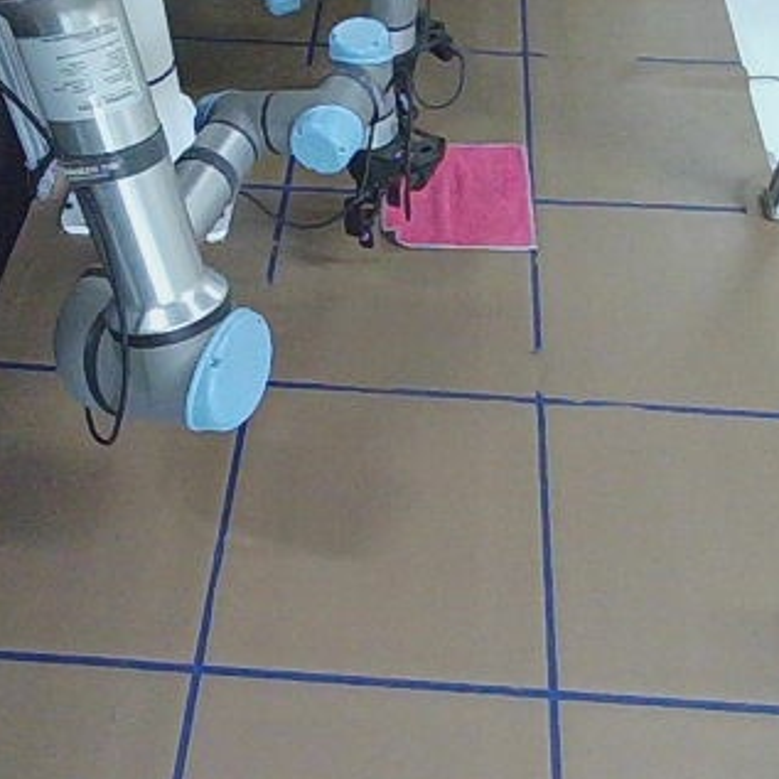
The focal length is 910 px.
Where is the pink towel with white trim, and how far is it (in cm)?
(480, 195), 146.4 cm
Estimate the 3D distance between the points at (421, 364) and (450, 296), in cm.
14.1
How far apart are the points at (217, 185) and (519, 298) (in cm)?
50.6
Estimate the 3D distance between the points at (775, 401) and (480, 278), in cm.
44.6
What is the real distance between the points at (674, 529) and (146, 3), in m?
0.954
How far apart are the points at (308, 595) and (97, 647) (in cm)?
24.6
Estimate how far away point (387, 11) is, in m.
1.304
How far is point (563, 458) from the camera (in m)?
1.181
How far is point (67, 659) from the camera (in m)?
1.029
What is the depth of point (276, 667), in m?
1.021
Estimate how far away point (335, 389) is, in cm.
124.4
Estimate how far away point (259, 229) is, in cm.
142.0
